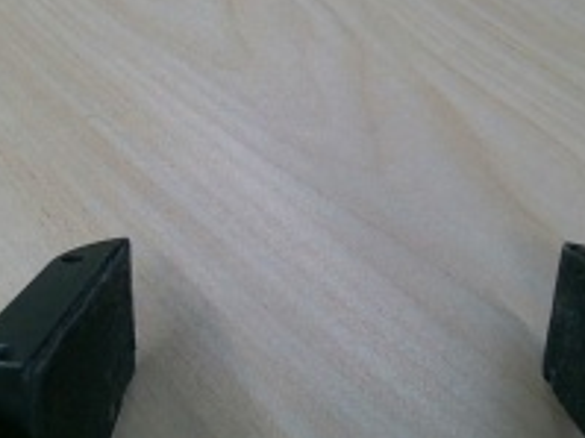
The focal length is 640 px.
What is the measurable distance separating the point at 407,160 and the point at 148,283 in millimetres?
56

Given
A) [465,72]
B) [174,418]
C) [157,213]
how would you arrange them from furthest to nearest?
[465,72]
[157,213]
[174,418]

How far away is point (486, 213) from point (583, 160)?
0.082 ft

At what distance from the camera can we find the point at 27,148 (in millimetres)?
129

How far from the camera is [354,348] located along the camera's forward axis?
0.108 metres

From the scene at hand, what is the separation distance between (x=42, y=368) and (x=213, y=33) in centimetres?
10.2

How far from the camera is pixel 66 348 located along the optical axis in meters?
0.068

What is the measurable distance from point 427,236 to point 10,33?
104 mm

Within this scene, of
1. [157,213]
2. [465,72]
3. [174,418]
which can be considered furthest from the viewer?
[465,72]

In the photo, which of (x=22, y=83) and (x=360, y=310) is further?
(x=22, y=83)

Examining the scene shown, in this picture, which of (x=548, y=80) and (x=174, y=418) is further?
(x=548, y=80)

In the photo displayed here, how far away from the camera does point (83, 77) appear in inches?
5.48

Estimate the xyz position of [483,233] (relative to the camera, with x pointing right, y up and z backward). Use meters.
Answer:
(0.036, -0.003, -0.120)

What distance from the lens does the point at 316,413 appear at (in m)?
0.102

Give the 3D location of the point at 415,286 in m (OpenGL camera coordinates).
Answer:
(0.022, -0.012, -0.114)

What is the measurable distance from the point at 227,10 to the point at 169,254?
6.5cm

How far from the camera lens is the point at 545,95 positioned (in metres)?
0.139

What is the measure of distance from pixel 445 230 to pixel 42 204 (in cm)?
7.7

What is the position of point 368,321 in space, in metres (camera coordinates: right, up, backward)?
(0.013, -0.018, -0.111)

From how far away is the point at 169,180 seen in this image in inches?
4.94

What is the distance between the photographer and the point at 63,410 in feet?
0.220

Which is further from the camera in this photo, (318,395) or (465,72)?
(465,72)

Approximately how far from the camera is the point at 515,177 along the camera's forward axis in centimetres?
12.7
